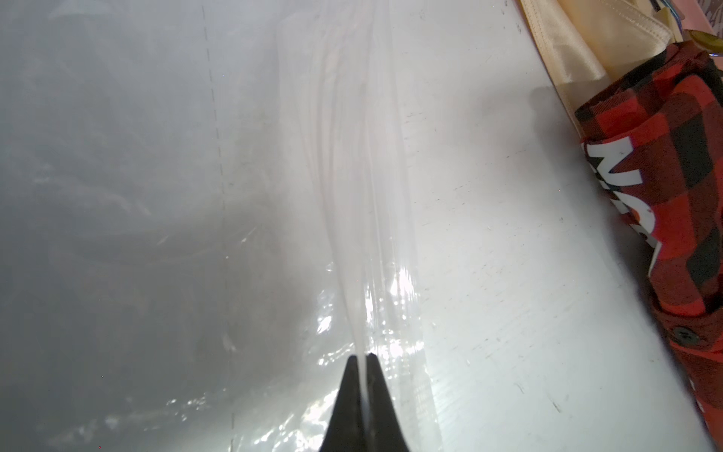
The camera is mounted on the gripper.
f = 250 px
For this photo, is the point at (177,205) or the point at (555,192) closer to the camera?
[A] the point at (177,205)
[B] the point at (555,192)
A
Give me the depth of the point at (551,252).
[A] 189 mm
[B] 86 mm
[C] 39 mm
A
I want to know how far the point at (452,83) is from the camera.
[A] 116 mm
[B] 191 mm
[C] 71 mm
B
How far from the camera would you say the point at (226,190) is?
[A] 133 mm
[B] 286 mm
A
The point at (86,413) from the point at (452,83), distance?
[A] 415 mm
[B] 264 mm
B
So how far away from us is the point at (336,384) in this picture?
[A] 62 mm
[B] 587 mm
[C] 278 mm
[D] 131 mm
D
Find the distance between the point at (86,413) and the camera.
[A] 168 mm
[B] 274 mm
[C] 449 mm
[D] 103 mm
D
